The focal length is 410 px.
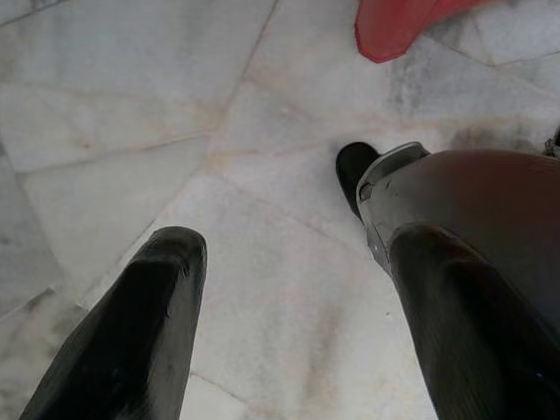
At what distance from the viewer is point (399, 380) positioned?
0.626m

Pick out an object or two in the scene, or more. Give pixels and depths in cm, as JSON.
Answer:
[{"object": "stool", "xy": [401, 20], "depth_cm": 45.6}]

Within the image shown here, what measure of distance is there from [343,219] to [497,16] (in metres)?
0.350

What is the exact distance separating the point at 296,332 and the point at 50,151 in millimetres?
487

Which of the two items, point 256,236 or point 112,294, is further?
point 256,236

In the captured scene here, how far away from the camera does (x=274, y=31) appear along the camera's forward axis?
599mm

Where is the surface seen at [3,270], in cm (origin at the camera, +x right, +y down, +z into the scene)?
(-47.4, 10.4, 69.1)

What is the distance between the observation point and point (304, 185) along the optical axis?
61.8 cm

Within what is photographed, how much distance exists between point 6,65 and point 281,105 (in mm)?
443

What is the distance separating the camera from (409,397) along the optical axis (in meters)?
0.627

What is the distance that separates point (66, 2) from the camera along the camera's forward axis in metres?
0.624

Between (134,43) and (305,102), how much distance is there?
273mm

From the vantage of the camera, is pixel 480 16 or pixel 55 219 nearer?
pixel 480 16

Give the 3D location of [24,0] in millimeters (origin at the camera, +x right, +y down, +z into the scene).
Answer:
(-392, -322, 632)

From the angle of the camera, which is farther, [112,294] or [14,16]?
[14,16]

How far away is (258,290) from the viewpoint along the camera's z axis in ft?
2.103

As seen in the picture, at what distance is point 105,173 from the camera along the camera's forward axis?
64.8 cm

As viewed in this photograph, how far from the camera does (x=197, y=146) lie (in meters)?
0.628
